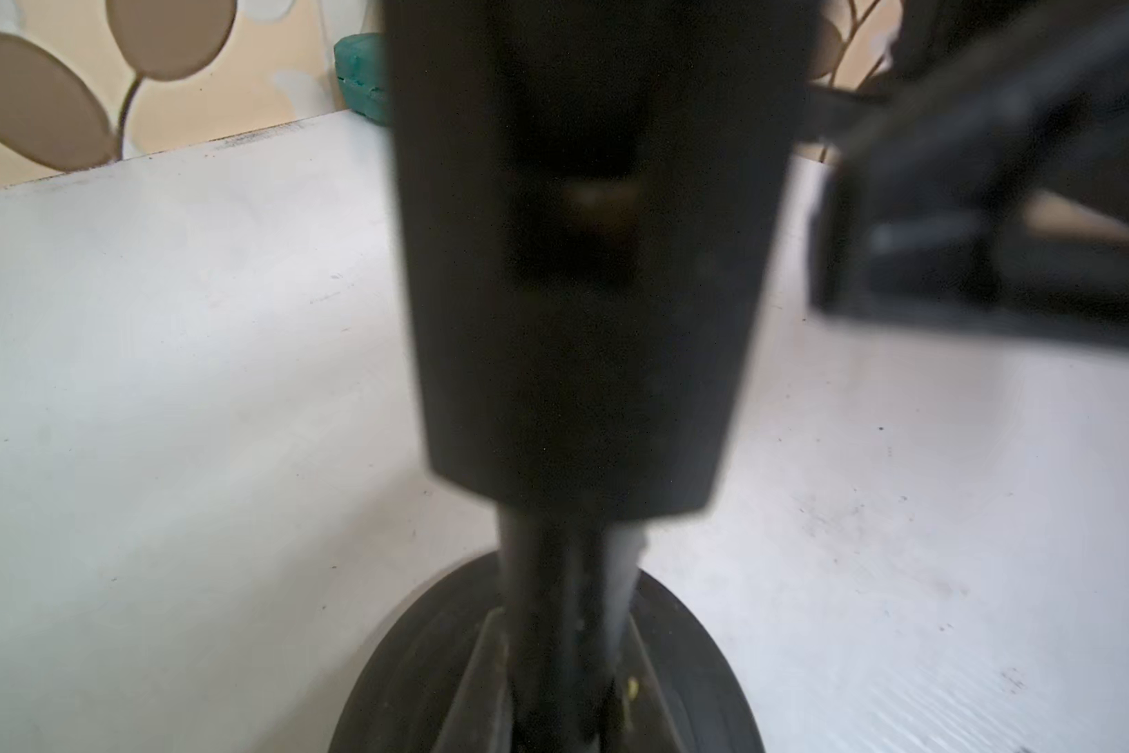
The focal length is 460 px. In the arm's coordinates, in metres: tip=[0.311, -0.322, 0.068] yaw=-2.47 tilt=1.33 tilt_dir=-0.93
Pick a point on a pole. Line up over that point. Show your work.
Pole: at (563, 606)
Where the gripper would land: (543, 721)
Error right in the image ≈ -0.004 m
Error up in the image ≈ -0.016 m (measured parallel to the ground, though from here the point appears above the landing spot)
Image right, in the arm's axes = (cos(yaw), sin(yaw)) = (cos(-2.47), sin(-2.47)) = (-0.783, -0.622)
Image up, in the arm's axes = (-sin(yaw), cos(yaw)) = (0.622, -0.783)
Move = error right × image right + error up × image up = -0.004 × (-0.783, -0.622) + (-0.016) × (0.622, -0.783) = (-0.007, 0.015) m
Target = tip + move = (0.311, -0.322) + (-0.007, 0.015) = (0.304, -0.307) m
Length of the move = √((-0.007)² + 0.015²) = 0.017 m
Lined up to begin with (within 0.02 m)? 0.017 < 0.02, so yes
